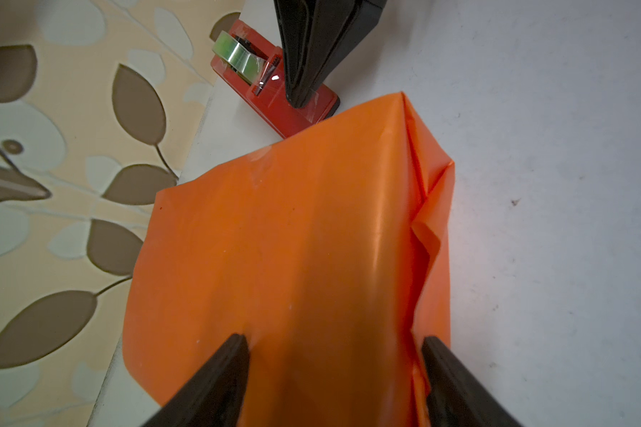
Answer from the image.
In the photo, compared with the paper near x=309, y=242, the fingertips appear lower.
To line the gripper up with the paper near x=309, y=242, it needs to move 0.9 cm left.
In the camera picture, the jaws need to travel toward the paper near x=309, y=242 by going up.
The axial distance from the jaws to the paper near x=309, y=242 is 1.9 cm.
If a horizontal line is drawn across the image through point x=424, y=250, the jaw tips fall below it.
